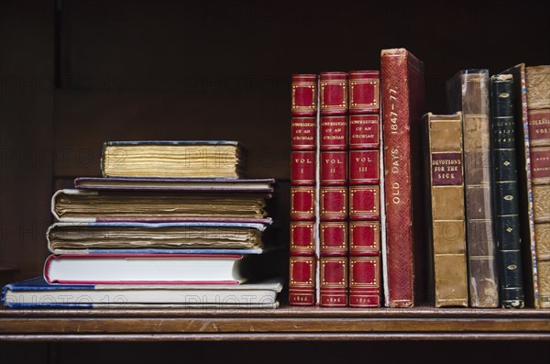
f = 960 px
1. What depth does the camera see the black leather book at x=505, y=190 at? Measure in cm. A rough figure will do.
83 cm.
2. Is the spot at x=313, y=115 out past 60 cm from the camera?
Yes.
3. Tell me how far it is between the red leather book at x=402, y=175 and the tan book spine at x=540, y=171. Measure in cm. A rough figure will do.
12 cm.
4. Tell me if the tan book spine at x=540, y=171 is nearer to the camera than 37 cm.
No.
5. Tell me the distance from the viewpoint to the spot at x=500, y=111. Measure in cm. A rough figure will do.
84 cm.
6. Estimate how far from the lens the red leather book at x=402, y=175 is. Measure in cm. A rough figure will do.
84 cm.
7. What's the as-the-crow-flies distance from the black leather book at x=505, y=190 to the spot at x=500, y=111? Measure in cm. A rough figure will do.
7 cm.
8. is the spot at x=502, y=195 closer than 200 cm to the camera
Yes.
